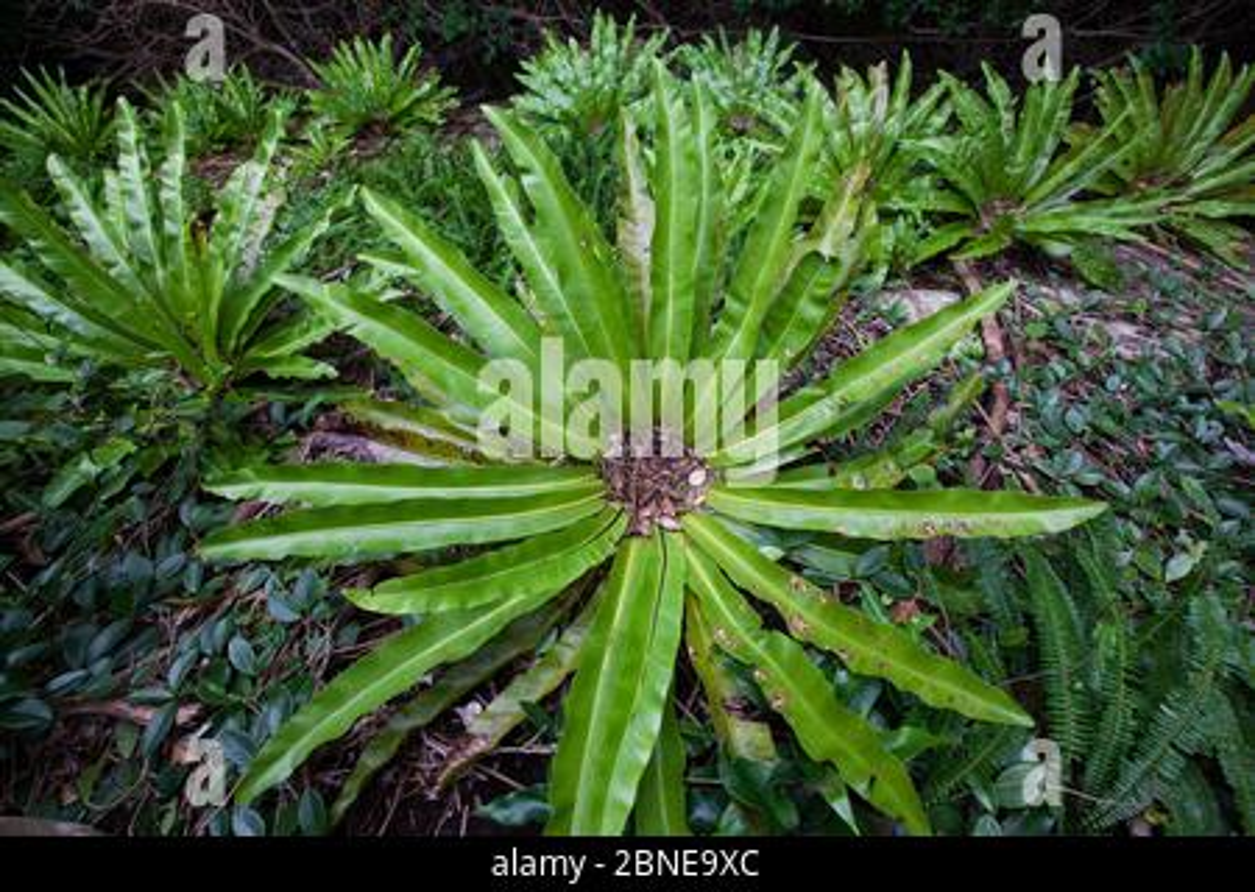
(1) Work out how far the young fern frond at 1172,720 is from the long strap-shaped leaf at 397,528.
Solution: Around 1.11 m.
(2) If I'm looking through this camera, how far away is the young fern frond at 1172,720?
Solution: 1.16 m from the camera.
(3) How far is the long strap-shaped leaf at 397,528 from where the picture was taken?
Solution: The long strap-shaped leaf at 397,528 sits about 1.21 m away.
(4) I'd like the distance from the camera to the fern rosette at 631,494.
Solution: Depth: 1.43 m.
